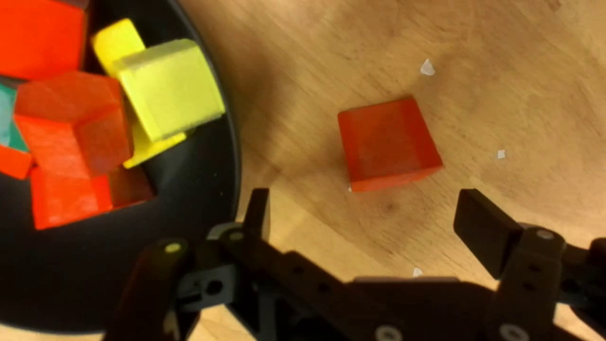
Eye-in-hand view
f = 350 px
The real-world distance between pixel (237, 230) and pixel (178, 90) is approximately 0.06 metres.
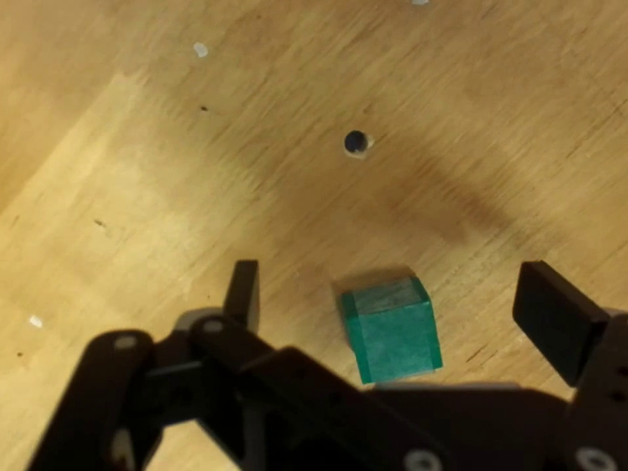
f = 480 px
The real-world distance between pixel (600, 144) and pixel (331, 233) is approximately 0.11 metres.
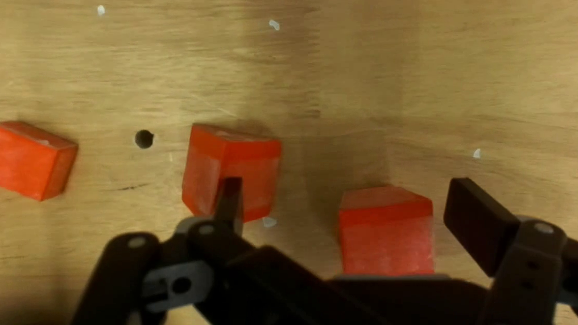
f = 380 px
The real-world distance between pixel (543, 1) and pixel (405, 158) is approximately 0.10 metres.
